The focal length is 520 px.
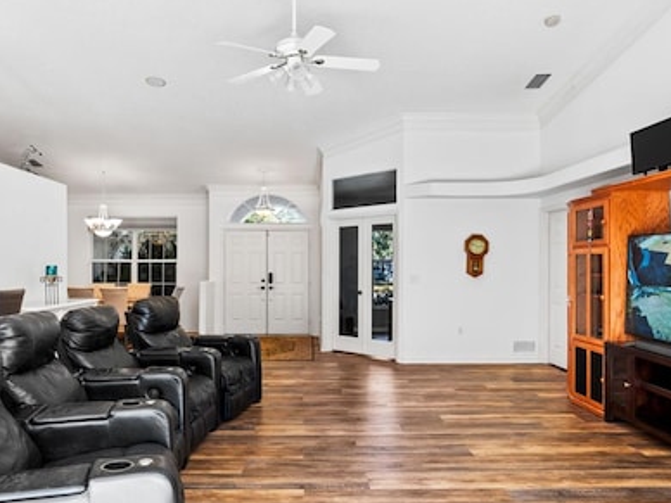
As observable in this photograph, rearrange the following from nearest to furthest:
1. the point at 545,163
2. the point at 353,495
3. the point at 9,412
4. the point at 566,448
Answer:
1. the point at 9,412
2. the point at 353,495
3. the point at 566,448
4. the point at 545,163

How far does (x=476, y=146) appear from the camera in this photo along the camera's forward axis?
23.7 feet

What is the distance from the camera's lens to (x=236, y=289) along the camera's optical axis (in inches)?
397

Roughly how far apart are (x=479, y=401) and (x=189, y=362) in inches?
109

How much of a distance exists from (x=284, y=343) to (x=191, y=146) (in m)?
3.52

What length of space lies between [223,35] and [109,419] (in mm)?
4168

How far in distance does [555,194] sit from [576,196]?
1.19 ft

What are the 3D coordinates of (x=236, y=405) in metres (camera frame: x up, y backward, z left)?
(-1.31, -4.30, 0.84)

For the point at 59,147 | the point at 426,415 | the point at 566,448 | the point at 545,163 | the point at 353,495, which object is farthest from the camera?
the point at 59,147

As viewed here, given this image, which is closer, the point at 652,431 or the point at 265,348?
the point at 652,431

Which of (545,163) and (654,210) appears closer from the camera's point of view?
(654,210)

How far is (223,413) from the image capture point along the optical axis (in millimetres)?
4150

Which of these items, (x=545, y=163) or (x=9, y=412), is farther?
(x=545, y=163)

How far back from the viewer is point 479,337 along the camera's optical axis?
7173 millimetres

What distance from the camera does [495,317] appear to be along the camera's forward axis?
7.21m

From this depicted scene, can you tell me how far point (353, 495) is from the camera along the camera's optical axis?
9.51ft

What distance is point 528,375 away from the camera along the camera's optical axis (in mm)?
6227

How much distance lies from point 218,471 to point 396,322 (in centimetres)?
446

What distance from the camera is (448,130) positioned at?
7203 millimetres

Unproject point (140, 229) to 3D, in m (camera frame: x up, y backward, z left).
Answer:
(0.47, -11.14, 4.22)

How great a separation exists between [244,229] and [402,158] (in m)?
4.04

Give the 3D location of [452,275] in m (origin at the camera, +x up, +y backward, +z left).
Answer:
(-0.35, -7.23, -1.60)

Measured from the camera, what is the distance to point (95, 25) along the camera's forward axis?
5.27 m
